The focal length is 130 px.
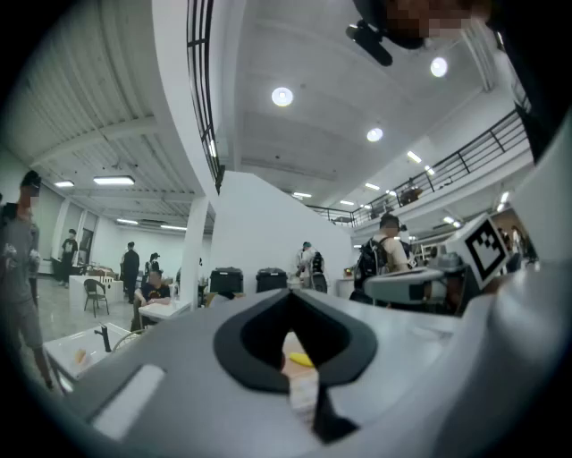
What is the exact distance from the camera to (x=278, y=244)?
3.331m

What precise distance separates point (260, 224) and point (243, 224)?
0.422 metres

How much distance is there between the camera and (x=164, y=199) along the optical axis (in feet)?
7.680

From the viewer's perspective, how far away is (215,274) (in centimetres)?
205.9

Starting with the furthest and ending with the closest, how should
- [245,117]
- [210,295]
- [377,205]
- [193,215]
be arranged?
[377,205] → [245,117] → [193,215] → [210,295]

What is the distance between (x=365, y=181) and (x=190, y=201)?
8.011m

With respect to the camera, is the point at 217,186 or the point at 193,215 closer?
the point at 193,215

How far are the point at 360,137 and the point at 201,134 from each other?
216.26 inches

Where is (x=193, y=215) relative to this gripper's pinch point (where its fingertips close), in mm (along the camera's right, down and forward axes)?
(-1649, -185, 1981)

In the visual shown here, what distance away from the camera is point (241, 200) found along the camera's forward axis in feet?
11.043

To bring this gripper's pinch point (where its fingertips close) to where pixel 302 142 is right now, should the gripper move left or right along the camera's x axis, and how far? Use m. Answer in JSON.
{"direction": "right", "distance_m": 0.651}

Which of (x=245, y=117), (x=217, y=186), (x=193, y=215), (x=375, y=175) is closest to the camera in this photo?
(x=193, y=215)

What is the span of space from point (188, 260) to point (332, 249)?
3556mm

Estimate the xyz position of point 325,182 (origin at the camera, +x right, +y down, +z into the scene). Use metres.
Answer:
(2.293, -2.339, 7.567)

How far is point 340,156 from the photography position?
5655mm

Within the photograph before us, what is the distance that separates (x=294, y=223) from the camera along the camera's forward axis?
12.048 feet

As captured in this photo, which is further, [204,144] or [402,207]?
[402,207]

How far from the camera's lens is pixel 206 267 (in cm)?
444.5

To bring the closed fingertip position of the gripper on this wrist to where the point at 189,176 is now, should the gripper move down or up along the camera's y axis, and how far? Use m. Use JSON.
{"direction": "up", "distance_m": 0.738}

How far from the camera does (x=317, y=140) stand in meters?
4.972

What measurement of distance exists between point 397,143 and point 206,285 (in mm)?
8478

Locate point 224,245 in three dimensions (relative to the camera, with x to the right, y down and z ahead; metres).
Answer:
(-1.423, 0.527, 2.903)

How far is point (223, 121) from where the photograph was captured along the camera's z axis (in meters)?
3.249

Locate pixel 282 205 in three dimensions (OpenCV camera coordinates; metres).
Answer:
(-0.108, -0.486, 3.719)

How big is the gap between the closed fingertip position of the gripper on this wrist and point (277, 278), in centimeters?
243.7

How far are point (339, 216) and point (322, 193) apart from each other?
256.8 cm
